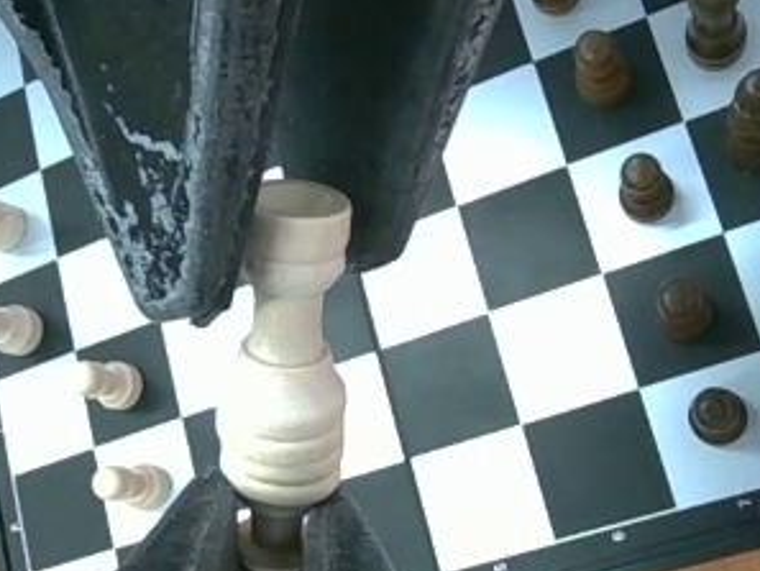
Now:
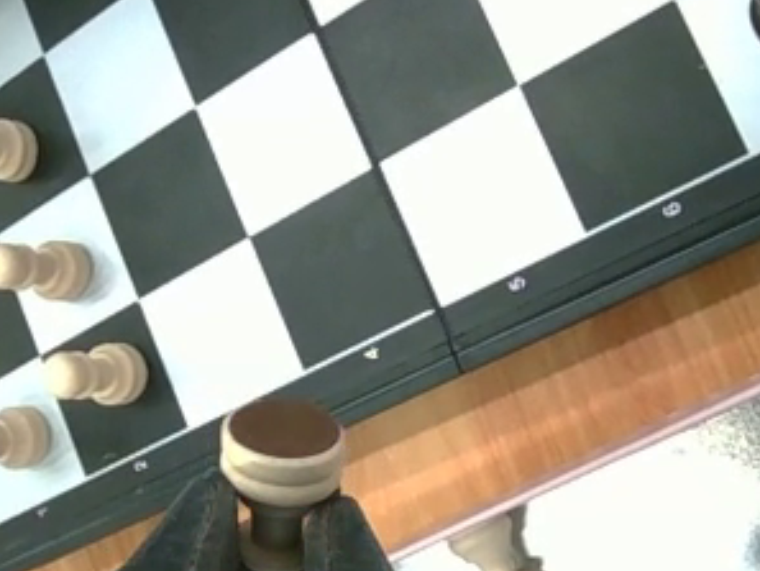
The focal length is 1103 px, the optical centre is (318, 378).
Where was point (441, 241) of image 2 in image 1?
[447, 524]
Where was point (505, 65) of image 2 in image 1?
[513, 408]
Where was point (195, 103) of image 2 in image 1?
hidden
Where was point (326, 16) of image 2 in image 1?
[386, 343]
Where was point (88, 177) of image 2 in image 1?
[179, 419]
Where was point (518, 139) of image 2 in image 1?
[515, 462]
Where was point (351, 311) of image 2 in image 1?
hidden
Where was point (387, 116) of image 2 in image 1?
[421, 425]
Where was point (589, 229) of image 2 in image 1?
[559, 537]
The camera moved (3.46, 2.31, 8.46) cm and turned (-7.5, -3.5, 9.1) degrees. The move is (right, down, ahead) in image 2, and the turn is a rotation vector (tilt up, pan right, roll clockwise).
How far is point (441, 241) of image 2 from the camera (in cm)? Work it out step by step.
In image 1: (447, 524)
Lens distortion: small
Without the rotation = (447, 524) rotated by (7.5, 3.5, -9.1) degrees = (525, 352)
Parallax in y = 352 - 241 = 111 px
Pixels from centre = 352 - 378 = -26 px
Depth = (focal length · move down - pixels from centre · move ahead) / parallax = (1103 · 2.31 - (-26) · 8.46) / 111 = (2547.93 - (-219.96)) / 111 = 2767.89 / 111 = 24.9 cm
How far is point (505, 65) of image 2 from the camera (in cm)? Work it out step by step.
In image 1: (513, 408)
Lens distortion: small
Without the rotation = (513, 408) rotated by (7.5, 3.5, -9.1) degrees = (576, 226)
Parallax in y = 226 - 65 = 161 px
Pixels from centre = 226 - 378 = -152 px
Depth = (focal length · move down - pixels from centre · move ahead) / parallax = (1103 · 2.31 - (-152) · 8.46) / 161 = (2547.93 - (-1285.92)) / 161 = 3833.85 / 161 = 23.8 cm
